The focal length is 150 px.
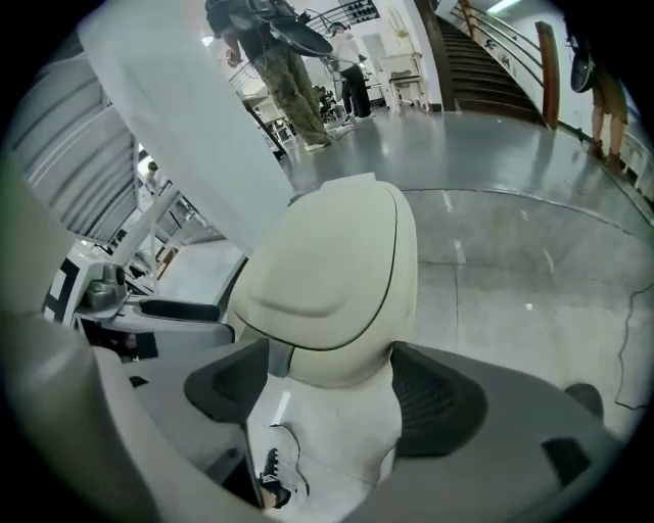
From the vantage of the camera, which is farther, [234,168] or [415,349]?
[234,168]

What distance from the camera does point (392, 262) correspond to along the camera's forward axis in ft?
0.373

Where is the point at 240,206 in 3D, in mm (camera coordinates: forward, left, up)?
(381, 242, 153)

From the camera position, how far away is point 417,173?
377 mm

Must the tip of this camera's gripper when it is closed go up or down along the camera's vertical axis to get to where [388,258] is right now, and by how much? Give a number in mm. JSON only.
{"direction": "up", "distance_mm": 55}

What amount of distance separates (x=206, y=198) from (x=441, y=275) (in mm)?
760

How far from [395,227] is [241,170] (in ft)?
1.461

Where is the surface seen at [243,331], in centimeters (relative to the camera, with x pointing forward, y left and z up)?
(12.1, 7.6, -6.3)

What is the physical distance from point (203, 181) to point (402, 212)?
433 millimetres

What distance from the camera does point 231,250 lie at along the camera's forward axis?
2.467 ft

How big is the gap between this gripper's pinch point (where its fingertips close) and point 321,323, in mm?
9

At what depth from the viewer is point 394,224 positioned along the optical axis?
12.8 cm

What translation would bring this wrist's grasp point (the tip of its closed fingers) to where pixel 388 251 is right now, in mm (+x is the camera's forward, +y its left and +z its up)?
(10, -55, 61)

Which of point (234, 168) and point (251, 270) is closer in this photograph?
point (251, 270)

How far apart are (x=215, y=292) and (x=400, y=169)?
86.8cm

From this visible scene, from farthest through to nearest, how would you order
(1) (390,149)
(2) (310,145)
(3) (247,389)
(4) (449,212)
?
(2) (310,145)
(1) (390,149)
(4) (449,212)
(3) (247,389)

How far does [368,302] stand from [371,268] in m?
0.027

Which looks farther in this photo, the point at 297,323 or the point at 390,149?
the point at 390,149

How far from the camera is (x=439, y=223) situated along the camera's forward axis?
359 millimetres

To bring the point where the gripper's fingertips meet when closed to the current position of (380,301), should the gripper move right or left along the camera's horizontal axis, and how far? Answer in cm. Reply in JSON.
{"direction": "right", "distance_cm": 4.4}

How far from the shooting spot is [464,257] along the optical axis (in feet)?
1.313

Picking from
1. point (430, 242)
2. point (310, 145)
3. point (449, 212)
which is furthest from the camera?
point (310, 145)

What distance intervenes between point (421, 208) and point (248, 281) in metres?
0.414

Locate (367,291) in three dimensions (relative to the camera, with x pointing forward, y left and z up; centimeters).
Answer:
(10.7, -2.8, -2.2)

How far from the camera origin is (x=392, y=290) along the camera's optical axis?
0.107 meters

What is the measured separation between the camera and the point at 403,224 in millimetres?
128

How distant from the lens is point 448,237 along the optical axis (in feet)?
1.240
